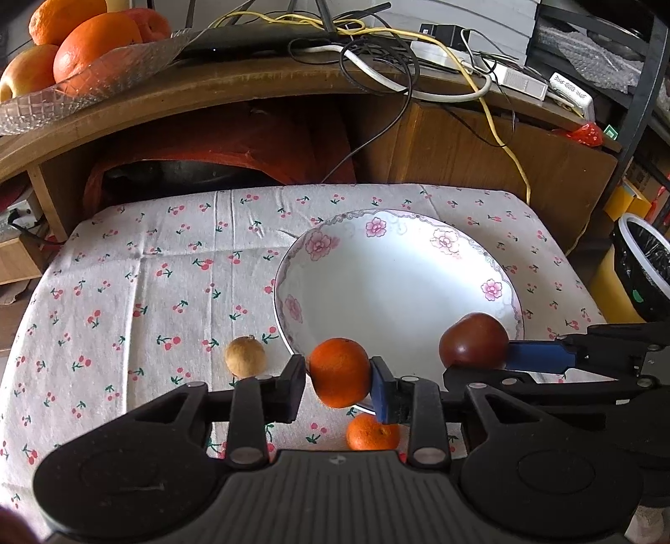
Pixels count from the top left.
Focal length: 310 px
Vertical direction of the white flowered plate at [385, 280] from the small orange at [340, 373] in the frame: up
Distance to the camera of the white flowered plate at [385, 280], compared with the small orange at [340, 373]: farther.
